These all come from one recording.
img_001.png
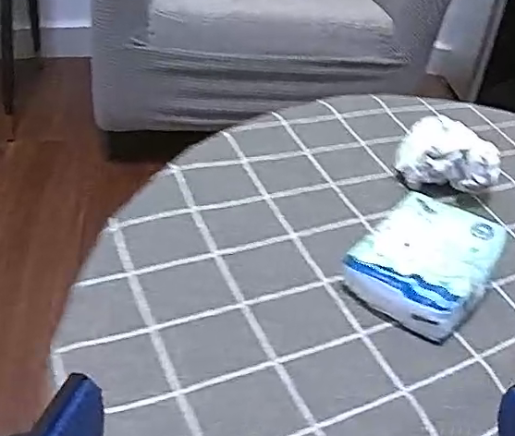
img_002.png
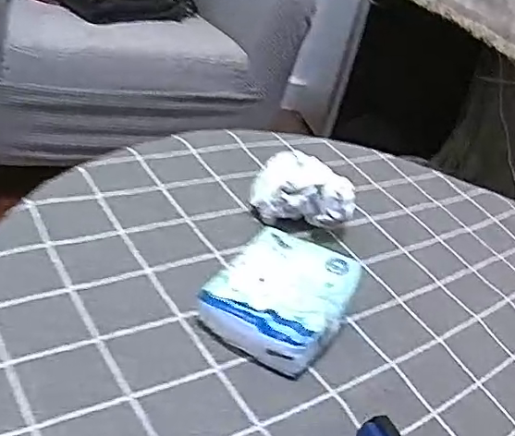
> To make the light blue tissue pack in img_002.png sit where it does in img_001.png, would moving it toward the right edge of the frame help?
Yes.
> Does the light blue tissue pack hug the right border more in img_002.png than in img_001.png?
No.
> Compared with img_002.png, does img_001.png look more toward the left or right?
Left.
